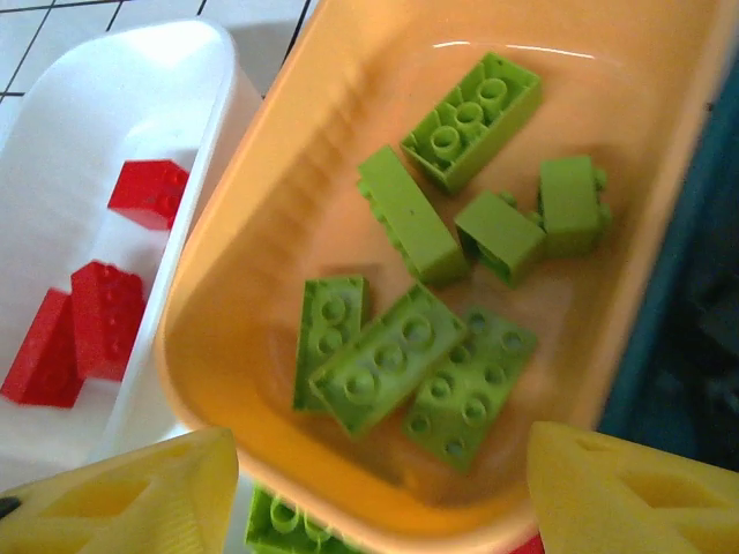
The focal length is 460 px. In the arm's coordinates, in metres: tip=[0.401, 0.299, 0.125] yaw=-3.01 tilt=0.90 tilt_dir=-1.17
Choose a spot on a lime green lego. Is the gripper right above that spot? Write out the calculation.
Lime green lego: pixel (497, 97)
Going straight down, the gripper lands at: (459, 458)
Error right in the image: about 0.035 m
Error up in the image: about 0.163 m
Image right, in the arm's axes = (cos(yaw), sin(yaw)) = (cos(-3.01), sin(-3.01)) = (-0.991, -0.131)
Image up, in the arm's axes = (-sin(yaw), cos(yaw)) = (0.131, -0.991)
Move = error right * image right + error up * image up = 0.035 * (-0.991, -0.131) + 0.163 * (0.131, -0.991) = (-0.013, -0.166) m
Goal = tip + move = (0.401, 0.299) + (-0.013, -0.166) = (0.388, 0.133) m
Distance to move = sqrt((-0.013)^2 + (-0.166)^2) = 0.167 m
Lined up (within 0.02 m)? 0.167 >= 0.02, so no
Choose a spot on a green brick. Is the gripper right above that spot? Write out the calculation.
Green brick: pixel (371, 375)
Going straight down, the gripper lands at: (459, 458)
Error right in the image: about -0.031 m
Error up in the image: about 0.033 m
Image right, in the arm's axes = (cos(yaw), sin(yaw)) = (cos(-3.01), sin(-3.01)) = (-0.991, -0.131)
Image up, in the arm's axes = (-sin(yaw), cos(yaw)) = (0.131, -0.991)
Move = error right * image right + error up * image up = -0.031 * (-0.991, -0.131) + 0.033 * (0.131, -0.991) = (0.035, -0.029) m
Goal = tip + move = (0.401, 0.299) + (0.035, -0.029) = (0.436, 0.270) m
Distance to move = sqrt(0.035^2 + (-0.029)^2) = 0.045 m
Lined up (within 0.02 m)? 0.045 >= 0.02, so no
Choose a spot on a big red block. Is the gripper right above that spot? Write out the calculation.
Big red block: pixel (150, 187)
Going straight down, the gripper lands at: (459, 458)
Error right in the image: about -0.155 m
Error up in the image: about 0.145 m
Image right, in the arm's axes = (cos(yaw), sin(yaw)) = (cos(-3.01), sin(-3.01)) = (-0.991, -0.131)
Image up, in the arm's axes = (-sin(yaw), cos(yaw)) = (0.131, -0.991)
Move = error right * image right + error up * image up = -0.155 * (-0.991, -0.131) + 0.145 * (0.131, -0.991) = (0.173, -0.123) m
Goal = tip + move = (0.401, 0.299) + (0.173, -0.123) = (0.574, 0.176) m
Distance to move = sqrt(0.173^2 + (-0.123)^2) = 0.212 m
Lined up (within 0.02 m)? 0.212 >= 0.02, so no
